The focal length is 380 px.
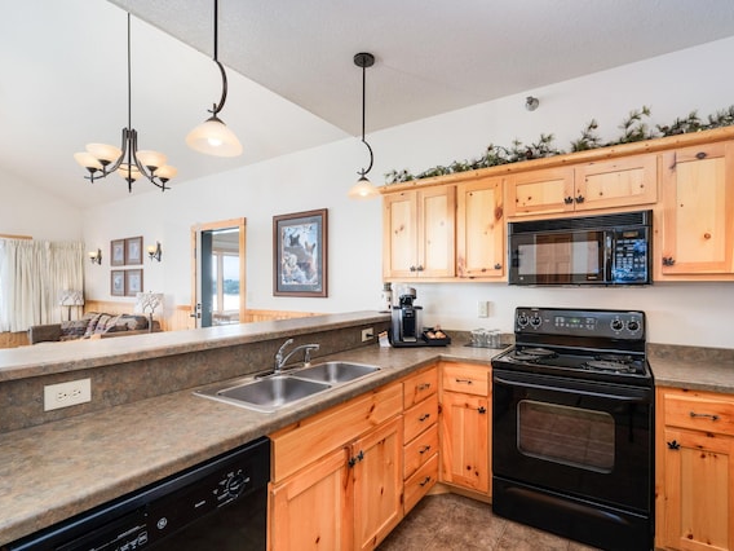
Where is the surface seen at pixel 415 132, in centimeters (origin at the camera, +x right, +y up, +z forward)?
(43, 125, 331)

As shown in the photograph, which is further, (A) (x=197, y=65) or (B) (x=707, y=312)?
(A) (x=197, y=65)

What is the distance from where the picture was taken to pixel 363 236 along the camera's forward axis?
12.1 ft

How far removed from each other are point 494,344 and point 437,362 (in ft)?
1.67

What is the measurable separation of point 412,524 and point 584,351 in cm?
148

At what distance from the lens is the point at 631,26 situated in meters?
2.00

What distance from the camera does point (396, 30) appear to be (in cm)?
205

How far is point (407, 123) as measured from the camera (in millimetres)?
3332

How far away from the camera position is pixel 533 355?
232 cm

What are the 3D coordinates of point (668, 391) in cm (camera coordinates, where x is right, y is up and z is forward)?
(147, -56, 179)

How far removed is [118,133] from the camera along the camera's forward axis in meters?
4.89

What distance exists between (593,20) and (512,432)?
2269 millimetres

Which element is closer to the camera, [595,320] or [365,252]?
[595,320]

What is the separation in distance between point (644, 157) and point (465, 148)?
128 centimetres

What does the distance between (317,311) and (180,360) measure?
2.43m

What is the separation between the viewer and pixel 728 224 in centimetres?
184

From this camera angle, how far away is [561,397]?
6.49ft

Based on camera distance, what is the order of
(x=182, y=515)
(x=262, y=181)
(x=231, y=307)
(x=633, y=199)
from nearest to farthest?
(x=182, y=515) → (x=633, y=199) → (x=262, y=181) → (x=231, y=307)

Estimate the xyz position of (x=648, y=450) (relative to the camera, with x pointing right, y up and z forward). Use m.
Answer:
(1.36, -0.85, 1.78)

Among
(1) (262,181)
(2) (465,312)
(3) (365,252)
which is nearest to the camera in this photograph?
(2) (465,312)

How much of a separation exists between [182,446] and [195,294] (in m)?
4.69

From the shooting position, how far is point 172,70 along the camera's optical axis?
3.56 metres

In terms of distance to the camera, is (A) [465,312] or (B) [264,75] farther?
(A) [465,312]
